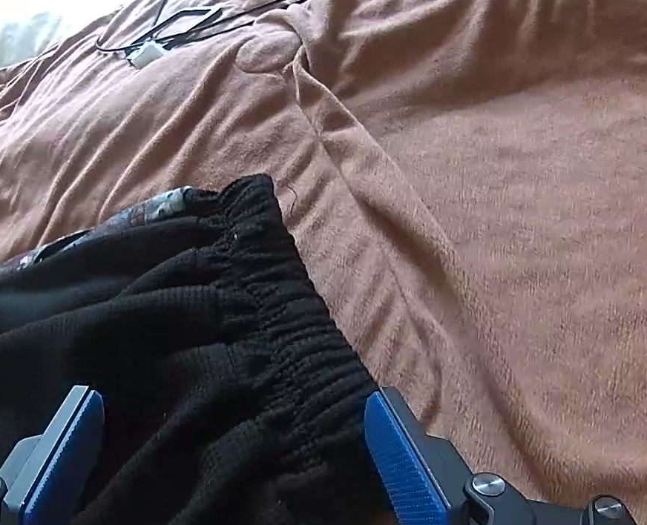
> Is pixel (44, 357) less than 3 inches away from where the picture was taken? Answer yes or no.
No
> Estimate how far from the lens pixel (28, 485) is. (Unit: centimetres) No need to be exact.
Approx. 6 centimetres
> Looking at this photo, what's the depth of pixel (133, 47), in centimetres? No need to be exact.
Approx. 44 centimetres
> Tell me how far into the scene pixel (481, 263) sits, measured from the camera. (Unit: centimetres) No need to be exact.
Approx. 21 centimetres
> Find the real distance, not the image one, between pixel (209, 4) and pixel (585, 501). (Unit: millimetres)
Approx. 559 millimetres
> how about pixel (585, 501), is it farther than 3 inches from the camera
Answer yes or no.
Yes
